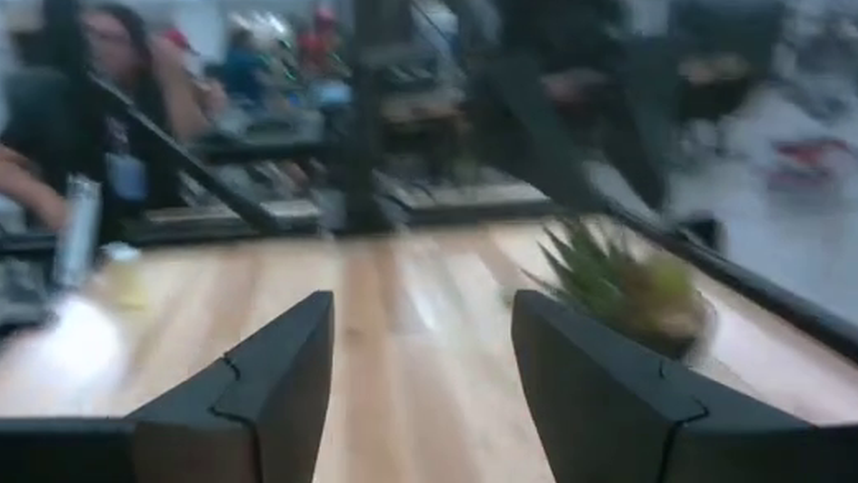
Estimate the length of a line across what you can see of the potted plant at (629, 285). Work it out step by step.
Physical size: about 13.0 cm
Opposite edges: (549, 243), (709, 327)
Size in pixels = sqrt((709 - 549)^2 + (327 - 243)^2) = 181 px
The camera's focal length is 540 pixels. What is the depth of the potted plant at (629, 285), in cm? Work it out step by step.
Depth = focal length * physical size / size in pixels = 540 * 13.0 / 181 = 38.8 cm
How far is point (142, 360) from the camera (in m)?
0.49
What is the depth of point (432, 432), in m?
0.38
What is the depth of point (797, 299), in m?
0.51
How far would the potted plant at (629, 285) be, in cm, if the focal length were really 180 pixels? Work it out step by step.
Depth = focal length * physical size / size in pixels = 180 * 13.0 / 181 = 12.9 cm
